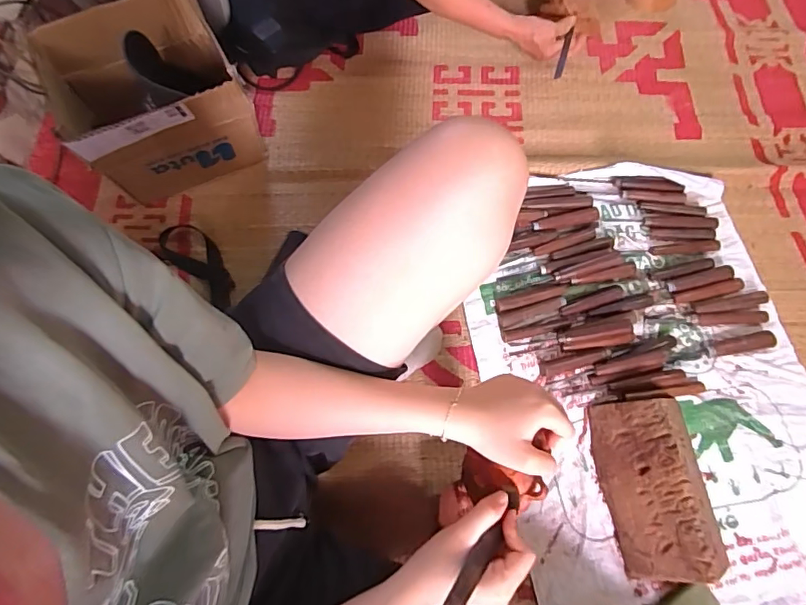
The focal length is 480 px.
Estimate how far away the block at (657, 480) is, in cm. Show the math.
Endpoints: (626, 401), (682, 583)
Physical size ≈ 24.8 cm
Apparent size = √((682 - 626)² + (583 - 401)²) = 190 px
Distance = focal length · physical size / apparent size = 480 · 24.8 / 190 = 62.7 cm
